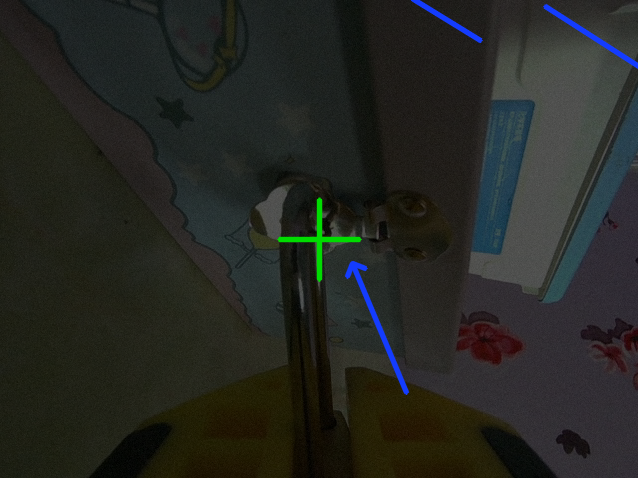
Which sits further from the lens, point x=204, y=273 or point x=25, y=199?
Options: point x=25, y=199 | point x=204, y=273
point x=204, y=273
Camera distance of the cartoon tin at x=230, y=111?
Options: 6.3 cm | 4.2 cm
6.3 cm
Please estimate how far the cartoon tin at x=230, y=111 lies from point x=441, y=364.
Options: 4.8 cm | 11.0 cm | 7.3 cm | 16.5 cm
11.0 cm
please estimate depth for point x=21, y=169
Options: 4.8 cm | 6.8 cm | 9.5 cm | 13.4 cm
6.8 cm
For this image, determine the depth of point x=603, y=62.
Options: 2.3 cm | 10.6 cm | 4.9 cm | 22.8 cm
22.8 cm
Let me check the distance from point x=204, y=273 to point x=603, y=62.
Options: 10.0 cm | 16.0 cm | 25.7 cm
25.7 cm
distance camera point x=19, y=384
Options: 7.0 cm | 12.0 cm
7.0 cm
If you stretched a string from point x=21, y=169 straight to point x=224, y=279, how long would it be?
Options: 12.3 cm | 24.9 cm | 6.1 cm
6.1 cm
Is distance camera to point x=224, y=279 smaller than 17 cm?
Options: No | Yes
Yes
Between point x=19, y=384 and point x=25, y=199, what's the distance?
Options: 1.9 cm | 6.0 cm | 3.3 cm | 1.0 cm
3.3 cm
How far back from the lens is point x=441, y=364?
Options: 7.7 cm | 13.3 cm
13.3 cm
